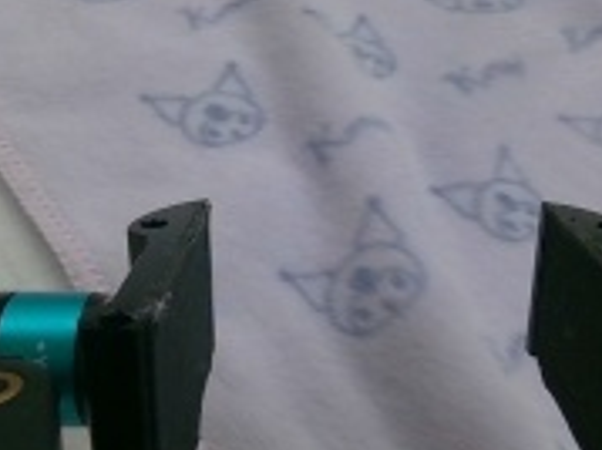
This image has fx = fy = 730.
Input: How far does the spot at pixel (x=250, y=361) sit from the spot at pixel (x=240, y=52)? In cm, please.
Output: 9.5 centimetres
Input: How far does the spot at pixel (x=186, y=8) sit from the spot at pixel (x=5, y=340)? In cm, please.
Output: 15.3 centimetres
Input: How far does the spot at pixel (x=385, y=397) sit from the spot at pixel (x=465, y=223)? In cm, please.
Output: 5.4 centimetres
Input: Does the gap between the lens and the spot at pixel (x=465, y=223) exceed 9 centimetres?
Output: yep
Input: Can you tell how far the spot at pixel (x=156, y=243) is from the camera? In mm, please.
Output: 90 millimetres
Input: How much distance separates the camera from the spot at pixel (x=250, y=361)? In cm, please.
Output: 14.5 centimetres
